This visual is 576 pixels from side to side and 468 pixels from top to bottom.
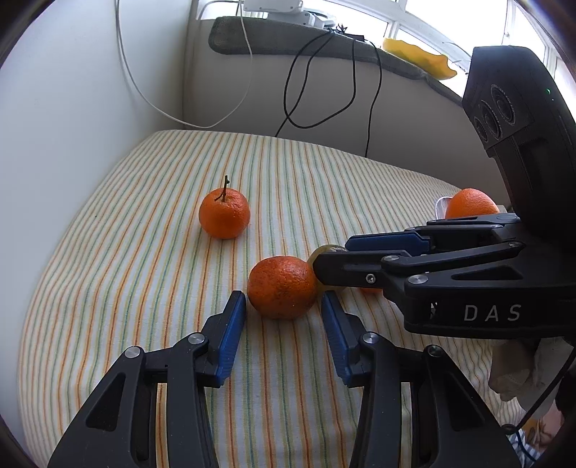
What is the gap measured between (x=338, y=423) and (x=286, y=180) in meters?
0.212

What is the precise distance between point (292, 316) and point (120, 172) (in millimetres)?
232

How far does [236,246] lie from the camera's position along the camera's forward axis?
15.7 centimetres

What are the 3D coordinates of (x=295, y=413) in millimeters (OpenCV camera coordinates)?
(6, 90, 89)

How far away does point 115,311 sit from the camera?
0.102m

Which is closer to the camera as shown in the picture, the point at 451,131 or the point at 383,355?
the point at 383,355

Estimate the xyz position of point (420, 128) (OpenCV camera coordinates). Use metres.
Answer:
(0.314, -0.254, 0.389)

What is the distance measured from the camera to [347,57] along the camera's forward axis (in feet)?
0.944

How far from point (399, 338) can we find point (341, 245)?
88 millimetres

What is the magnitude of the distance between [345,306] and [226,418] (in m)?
0.102

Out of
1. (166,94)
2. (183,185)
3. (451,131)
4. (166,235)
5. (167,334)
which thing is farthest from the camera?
(451,131)

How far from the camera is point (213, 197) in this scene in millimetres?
145

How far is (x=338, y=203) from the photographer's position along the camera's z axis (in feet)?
0.702

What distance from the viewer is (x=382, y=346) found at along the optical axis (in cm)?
7.0

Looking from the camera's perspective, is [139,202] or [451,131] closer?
[139,202]

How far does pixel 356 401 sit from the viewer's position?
9.5 cm

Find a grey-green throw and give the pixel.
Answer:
(273, 39)

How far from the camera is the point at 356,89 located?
333 millimetres
